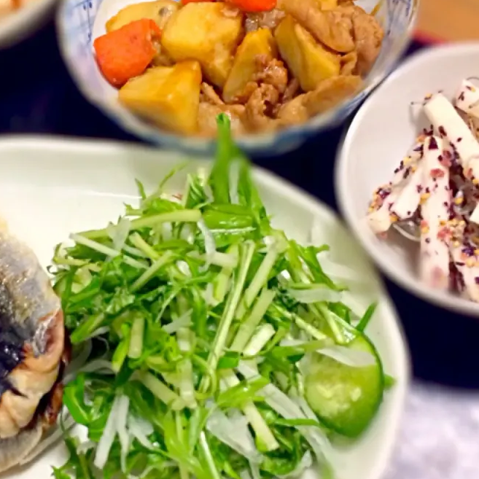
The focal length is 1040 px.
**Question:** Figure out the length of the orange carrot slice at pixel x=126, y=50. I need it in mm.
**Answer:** Probably 26 mm.

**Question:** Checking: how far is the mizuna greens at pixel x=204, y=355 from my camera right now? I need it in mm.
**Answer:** 350 mm, roughly.

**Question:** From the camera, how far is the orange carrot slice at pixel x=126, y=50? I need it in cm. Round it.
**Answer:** It's roughly 37 cm from the lens.

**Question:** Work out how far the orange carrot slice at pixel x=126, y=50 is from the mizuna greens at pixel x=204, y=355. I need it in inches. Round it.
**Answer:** Estimated: 4 in.

